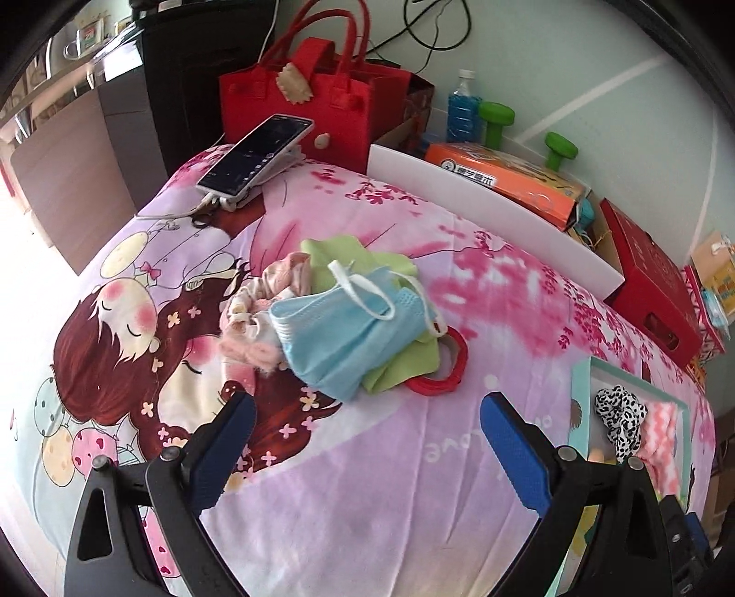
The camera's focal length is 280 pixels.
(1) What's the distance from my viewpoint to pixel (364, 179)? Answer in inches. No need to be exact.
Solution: About 13 in.
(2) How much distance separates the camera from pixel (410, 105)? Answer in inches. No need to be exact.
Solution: Its depth is about 15 in.
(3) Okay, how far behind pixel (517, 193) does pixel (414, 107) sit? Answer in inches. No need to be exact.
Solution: My estimate is 4 in.
